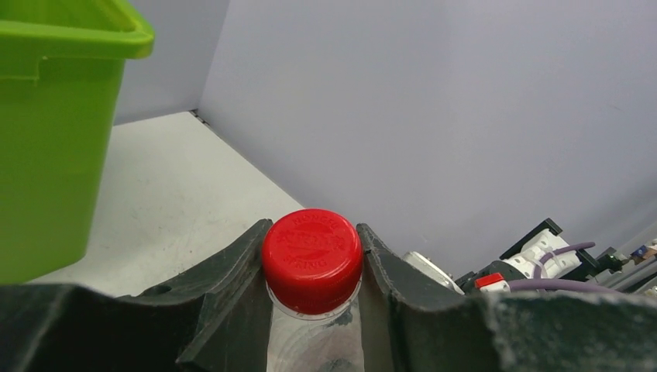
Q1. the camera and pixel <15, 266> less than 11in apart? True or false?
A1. false

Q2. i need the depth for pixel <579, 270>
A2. That's 483mm.

